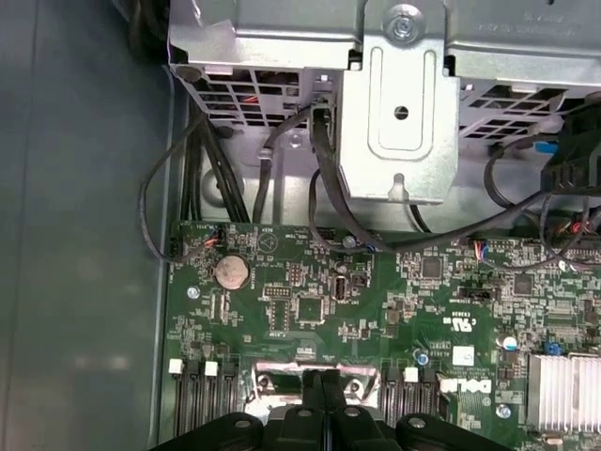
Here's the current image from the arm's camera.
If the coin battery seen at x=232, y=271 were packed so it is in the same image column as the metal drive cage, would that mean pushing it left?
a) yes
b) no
b)
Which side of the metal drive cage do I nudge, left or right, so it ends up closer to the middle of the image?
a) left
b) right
b)
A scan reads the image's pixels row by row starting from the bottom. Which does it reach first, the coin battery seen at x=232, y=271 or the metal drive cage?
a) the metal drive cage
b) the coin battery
b)
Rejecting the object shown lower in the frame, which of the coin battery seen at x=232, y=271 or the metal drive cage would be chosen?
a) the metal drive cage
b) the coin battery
a)
